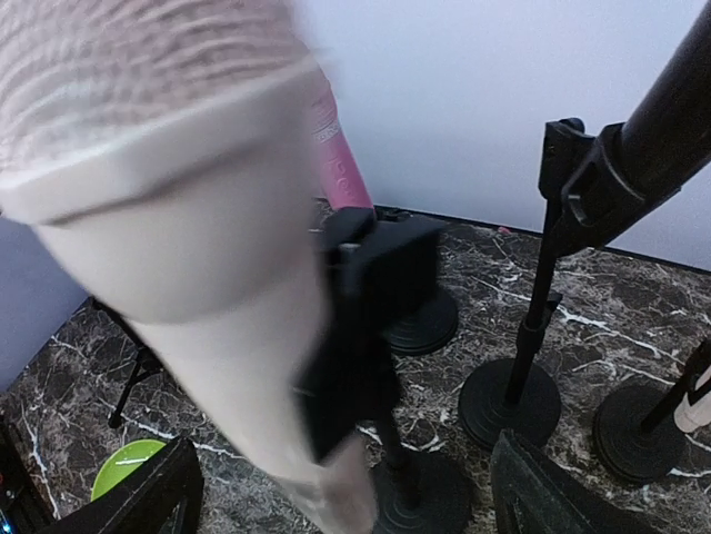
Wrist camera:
Operator: What's the spatial distance between the surface at <370, 71> and the surface at <382, 213> in meters? Reply in plain English.
Robot: Roughly 0.249 m in a straight line.
Operator: Distance of the surface at <670, 258> from the lens in meters? Reply in plain English.
Robot: I'd say 0.452 m.
Operator: Estimate how far from the lens the surface at <382, 213> is. Answer in meters. Reply in plain English.
Robot: The surface at <382, 213> sits about 0.674 m away.
Operator: Depth estimate for the surface at <370, 71>, please. Answer in meters. Reply in plain English.
Robot: Roughly 0.530 m from the viewpoint.
Operator: I'd like the distance from the camera to the surface at <337, 25>. Answer in meters. Reply in plain English.
Robot: That's 0.496 m.
